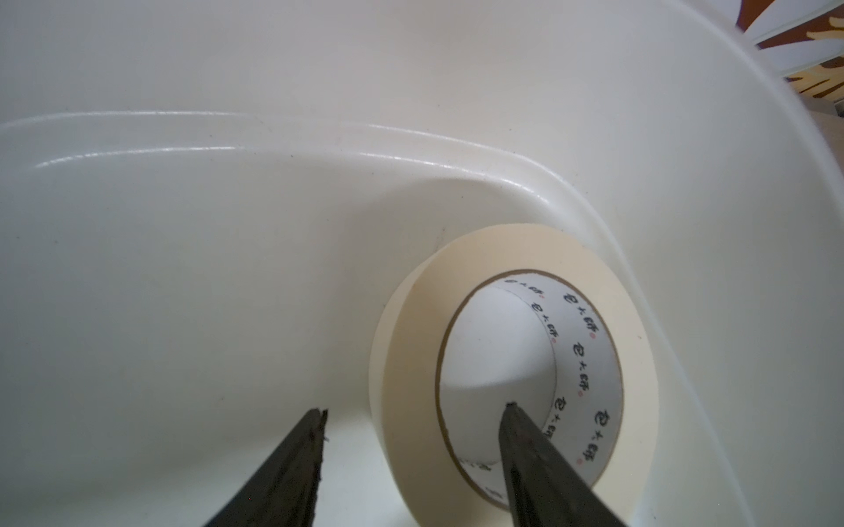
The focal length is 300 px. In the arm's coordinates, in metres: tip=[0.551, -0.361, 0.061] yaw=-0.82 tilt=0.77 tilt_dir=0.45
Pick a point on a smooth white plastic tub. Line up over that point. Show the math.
Smooth white plastic tub: pixel (247, 156)
Going straight down, the gripper lands at: (417, 424)
Offset right in the image ≈ -0.067 m
Offset up in the image ≈ 0.095 m
Image right, in the arm's axes = (cos(yaw), sin(yaw)) = (cos(-0.82), sin(-0.82)) = (0.682, -0.731)
Image up, in the arm's axes = (-sin(yaw), cos(yaw)) = (0.731, 0.682)
Move = offset right × image right + offset up × image up = -0.067 × (0.682, -0.731) + 0.095 × (0.731, 0.682) = (0.024, 0.114) m
New position = tip + move = (0.551, -0.361) + (0.024, 0.114) = (0.575, -0.247) m
Length of the move = √(0.024² + 0.114²) = 0.116 m
Already lined up (within 0.02 m)? 0.116 ≥ 0.02, so no
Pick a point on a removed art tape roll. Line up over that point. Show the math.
Removed art tape roll: pixel (529, 260)
Going straight down, the gripper lands at: (417, 424)
Offset right in the image ≈ 0.047 m
Offset up in the image ≈ 0.055 m
Image right, in the arm's axes = (cos(yaw), sin(yaw)) = (cos(-0.82), sin(-0.82)) = (0.682, -0.731)
Image up, in the arm's axes = (-sin(yaw), cos(yaw)) = (0.731, 0.682)
Move = offset right × image right + offset up × image up = 0.047 × (0.682, -0.731) + 0.055 × (0.731, 0.682) = (0.072, 0.003) m
New position = tip + move = (0.551, -0.361) + (0.072, 0.003) = (0.623, -0.358) m
Length of the move = √(0.072² + 0.003²) = 0.072 m
Already lined up (within 0.02 m)? 0.072 ≥ 0.02, so no
